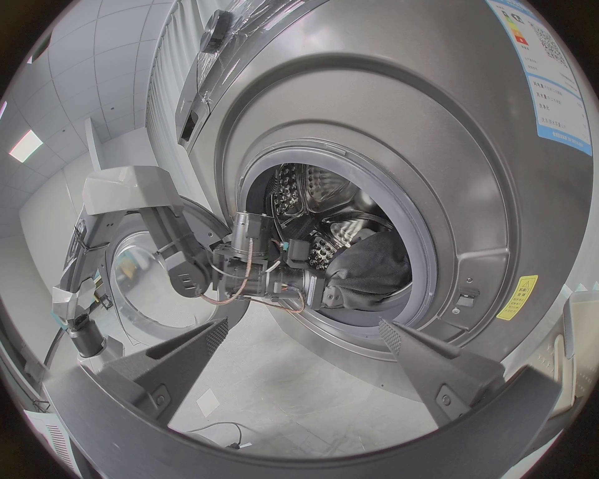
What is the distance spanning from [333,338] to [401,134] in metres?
0.385

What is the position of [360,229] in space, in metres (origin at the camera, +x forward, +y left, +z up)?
(0.522, -0.202, 0.033)

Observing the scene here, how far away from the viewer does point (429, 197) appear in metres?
0.097

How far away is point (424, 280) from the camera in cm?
12.4

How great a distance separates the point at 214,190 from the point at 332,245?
421 mm

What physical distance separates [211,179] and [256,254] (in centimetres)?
20.5

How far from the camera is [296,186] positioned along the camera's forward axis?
0.540 meters

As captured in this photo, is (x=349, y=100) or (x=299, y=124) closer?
(x=349, y=100)

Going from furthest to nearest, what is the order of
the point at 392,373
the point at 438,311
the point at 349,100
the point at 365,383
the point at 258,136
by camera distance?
1. the point at 365,383
2. the point at 392,373
3. the point at 258,136
4. the point at 438,311
5. the point at 349,100

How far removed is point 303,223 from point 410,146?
0.476 meters

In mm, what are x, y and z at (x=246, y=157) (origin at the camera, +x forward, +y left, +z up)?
(205, 74, 113)

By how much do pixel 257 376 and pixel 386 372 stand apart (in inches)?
18.60

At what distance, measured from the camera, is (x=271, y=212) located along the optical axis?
36.5cm

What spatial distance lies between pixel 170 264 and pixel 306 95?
0.752 ft

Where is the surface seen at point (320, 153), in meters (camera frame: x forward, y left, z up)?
(0.130, -0.018, 0.074)

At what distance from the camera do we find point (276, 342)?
0.612 m

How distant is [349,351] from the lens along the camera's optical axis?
0.316 metres

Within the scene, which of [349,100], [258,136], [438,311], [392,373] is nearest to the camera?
[349,100]

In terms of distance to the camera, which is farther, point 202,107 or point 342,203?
point 342,203

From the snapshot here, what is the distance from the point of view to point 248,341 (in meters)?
0.642

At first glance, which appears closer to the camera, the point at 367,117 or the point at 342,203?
the point at 367,117

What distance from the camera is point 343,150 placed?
0.385 feet

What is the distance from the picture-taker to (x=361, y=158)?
11.2 cm
